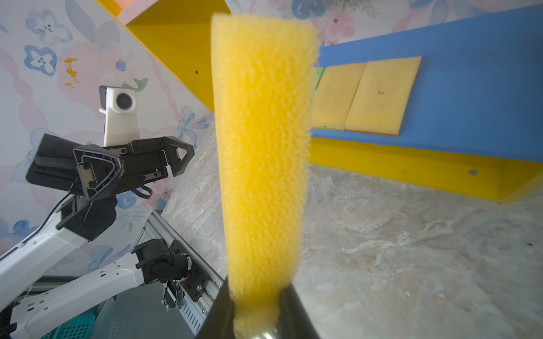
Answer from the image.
Prompt: Which one is closer to the lens, the point at <57, 29> or the point at <384, 192>, in this image? Answer in a sentence.
Response: Of the point at <57, 29> and the point at <384, 192>, the shallower in depth is the point at <384, 192>.

Prompt: What's the depth to the point at <473, 215>? Answer in a sentence.
Response: The point at <473, 215> appears at a camera distance of 29.9 centimetres.

Prompt: The point at <407, 286> or the point at <359, 229>: which one is farther away from the camera? Answer in a sentence.
Response: When the point at <407, 286> and the point at <359, 229> are compared by camera distance, the farther is the point at <359, 229>.

Prompt: What distance is there between the point at <407, 286> and the point at <359, 229>? Answer in a sentence.
Response: distance from the point at <407, 286> to the point at <359, 229> is roughly 10.3 centimetres

